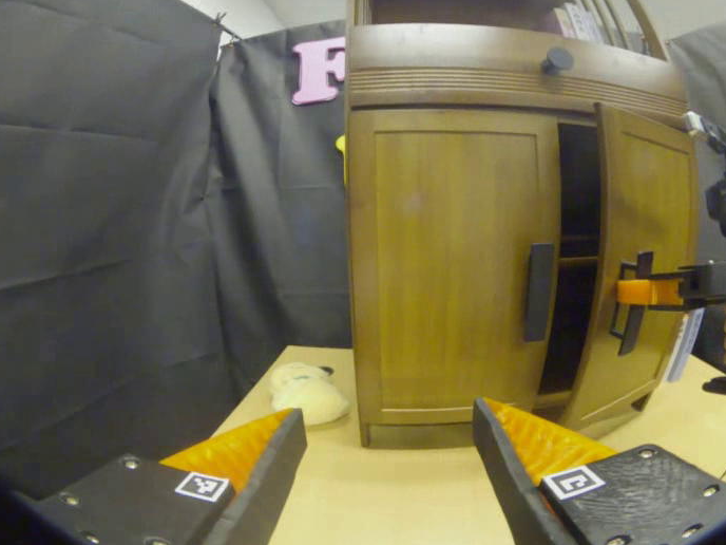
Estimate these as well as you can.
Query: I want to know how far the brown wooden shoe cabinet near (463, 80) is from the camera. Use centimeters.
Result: 36.9 centimeters from the camera.
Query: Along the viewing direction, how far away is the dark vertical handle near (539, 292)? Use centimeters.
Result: It's 41.7 centimeters away.
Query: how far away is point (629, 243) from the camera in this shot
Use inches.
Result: Depth: 11.6 inches.
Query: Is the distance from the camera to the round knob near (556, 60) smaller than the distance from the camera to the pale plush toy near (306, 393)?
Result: yes
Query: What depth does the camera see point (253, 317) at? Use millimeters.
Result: That's 1248 millimeters.
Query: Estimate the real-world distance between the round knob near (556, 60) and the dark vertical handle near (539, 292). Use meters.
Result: 0.368 meters or so.
